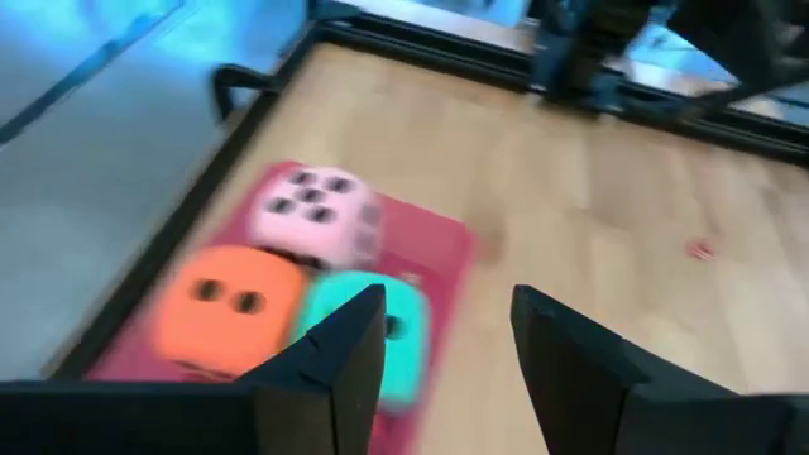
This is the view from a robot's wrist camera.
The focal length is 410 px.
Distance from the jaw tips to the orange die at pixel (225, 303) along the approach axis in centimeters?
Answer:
12.4
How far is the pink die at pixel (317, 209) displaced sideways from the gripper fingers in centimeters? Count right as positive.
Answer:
-7.6
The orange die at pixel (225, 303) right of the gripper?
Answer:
no
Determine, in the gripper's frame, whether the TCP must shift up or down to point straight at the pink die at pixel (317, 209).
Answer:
down
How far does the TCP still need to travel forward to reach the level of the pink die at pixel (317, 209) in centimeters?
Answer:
18.6
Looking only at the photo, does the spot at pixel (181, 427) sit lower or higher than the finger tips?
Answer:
lower
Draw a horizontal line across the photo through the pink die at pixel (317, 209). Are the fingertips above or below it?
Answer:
below
